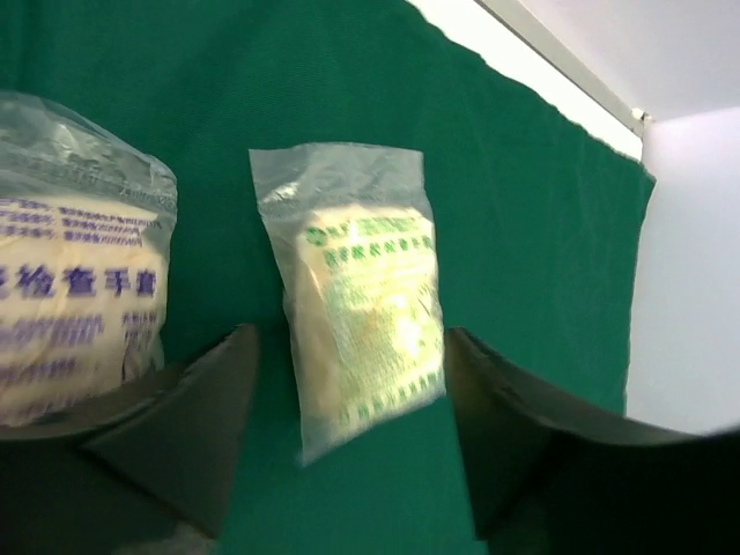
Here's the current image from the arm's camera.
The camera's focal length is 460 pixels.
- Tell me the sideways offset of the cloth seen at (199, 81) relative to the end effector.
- I'd say 0.052m left.
